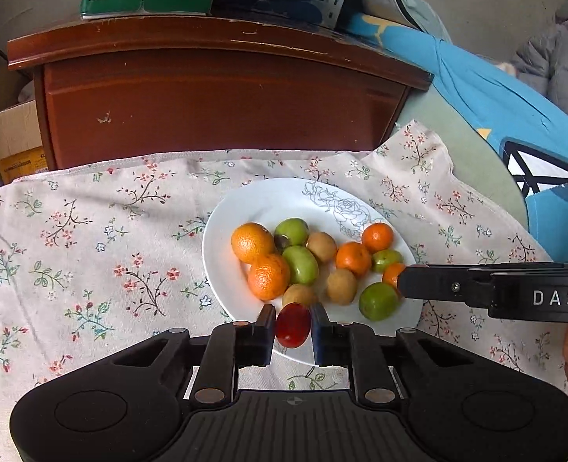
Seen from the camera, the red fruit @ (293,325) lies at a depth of 137 mm.
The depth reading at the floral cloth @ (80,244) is 209 mm.
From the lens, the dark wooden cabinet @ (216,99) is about 268 mm away.
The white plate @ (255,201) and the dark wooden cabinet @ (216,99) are 112 mm apart.
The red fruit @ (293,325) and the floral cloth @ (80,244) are 199 mm apart.
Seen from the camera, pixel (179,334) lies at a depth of 94 mm.
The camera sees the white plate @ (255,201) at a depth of 282 mm.
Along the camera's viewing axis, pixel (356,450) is 42 mm out.
